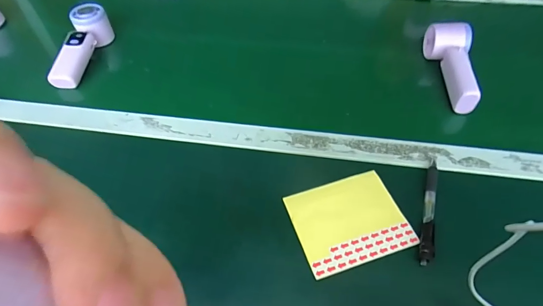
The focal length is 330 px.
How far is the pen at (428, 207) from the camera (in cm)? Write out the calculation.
Edge pixels: (431, 160), (427, 264)
Physical span parallel to the image plane ~ 11.8 cm
Apparent span = sqrt((431 - 427)**2 + (264 - 160)**2) = 104 px
Depth = focal length * physical span / apparent span = 330 * 11.8 / 104 = 37.4 cm
